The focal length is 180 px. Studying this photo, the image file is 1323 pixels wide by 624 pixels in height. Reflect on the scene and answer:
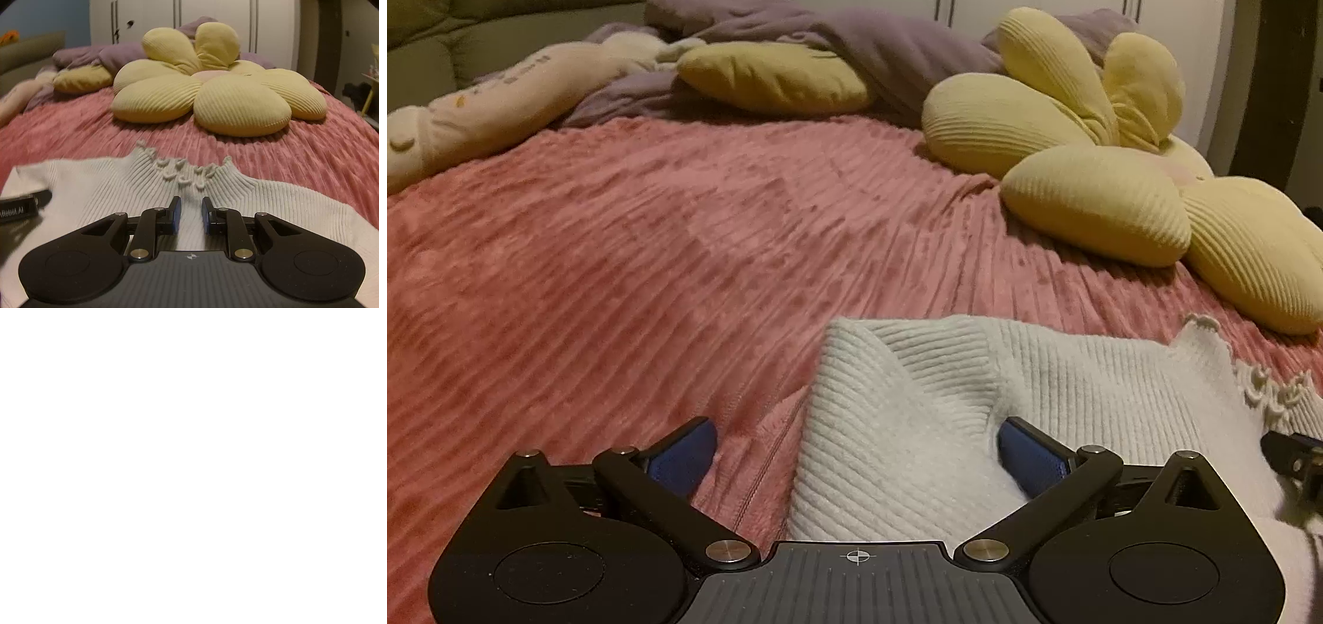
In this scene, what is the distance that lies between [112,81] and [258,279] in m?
0.68

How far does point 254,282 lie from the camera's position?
0.135 ft

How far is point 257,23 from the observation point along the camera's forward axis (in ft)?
4.27

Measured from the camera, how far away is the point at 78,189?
0.466 feet

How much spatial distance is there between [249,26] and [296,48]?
53.4 centimetres

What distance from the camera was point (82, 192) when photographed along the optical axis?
13.9 centimetres

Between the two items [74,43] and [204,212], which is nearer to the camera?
[204,212]

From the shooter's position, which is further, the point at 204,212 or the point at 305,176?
the point at 305,176

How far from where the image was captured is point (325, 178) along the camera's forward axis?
0.15 meters

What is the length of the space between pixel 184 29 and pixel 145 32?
1577 millimetres

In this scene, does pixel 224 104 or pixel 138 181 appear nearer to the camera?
pixel 138 181

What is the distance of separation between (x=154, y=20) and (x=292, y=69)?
160.0 cm

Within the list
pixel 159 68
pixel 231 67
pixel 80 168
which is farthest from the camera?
pixel 231 67

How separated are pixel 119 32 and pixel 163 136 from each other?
219.0 cm

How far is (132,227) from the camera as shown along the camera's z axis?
85mm

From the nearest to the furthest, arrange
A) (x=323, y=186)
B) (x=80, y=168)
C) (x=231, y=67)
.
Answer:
(x=323, y=186) → (x=80, y=168) → (x=231, y=67)

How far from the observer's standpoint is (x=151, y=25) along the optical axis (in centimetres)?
151.4

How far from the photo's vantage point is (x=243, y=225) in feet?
0.26

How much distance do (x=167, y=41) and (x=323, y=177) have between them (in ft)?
1.55

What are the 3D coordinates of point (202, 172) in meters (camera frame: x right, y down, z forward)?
(0.011, 0.012, 0.172)

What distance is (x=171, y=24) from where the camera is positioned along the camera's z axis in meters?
1.49

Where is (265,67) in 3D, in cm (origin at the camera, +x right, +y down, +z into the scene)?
(38.9, -49.1, 78.6)

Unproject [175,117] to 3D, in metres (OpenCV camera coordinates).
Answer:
(-0.025, -0.067, 0.271)
